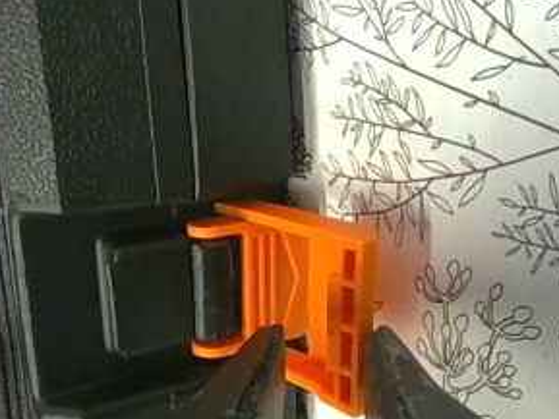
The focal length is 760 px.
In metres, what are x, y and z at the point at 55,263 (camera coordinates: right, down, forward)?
(-0.044, 0.011, 0.153)

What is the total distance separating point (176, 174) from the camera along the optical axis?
0.153 meters

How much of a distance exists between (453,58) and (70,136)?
71mm

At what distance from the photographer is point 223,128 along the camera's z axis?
158 mm

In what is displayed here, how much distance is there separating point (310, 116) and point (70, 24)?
0.061 m

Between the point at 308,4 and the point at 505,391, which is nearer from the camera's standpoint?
the point at 505,391

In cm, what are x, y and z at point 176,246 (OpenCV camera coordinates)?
(-2.1, 0.8, 16.2)

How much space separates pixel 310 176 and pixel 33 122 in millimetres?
66

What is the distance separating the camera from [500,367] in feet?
0.461

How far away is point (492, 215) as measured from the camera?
0.137m

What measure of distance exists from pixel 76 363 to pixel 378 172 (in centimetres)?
7.5

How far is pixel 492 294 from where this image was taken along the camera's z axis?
5.49 inches

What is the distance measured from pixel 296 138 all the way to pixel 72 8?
0.064 m

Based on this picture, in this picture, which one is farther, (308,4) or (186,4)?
(308,4)

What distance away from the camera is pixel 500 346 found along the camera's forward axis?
140mm

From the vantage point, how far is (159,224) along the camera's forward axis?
163mm

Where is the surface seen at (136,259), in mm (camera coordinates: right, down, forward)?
(-29, 10, 157)

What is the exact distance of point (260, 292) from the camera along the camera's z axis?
0.540 feet

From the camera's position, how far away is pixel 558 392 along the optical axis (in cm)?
13.0

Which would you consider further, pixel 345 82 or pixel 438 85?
pixel 345 82
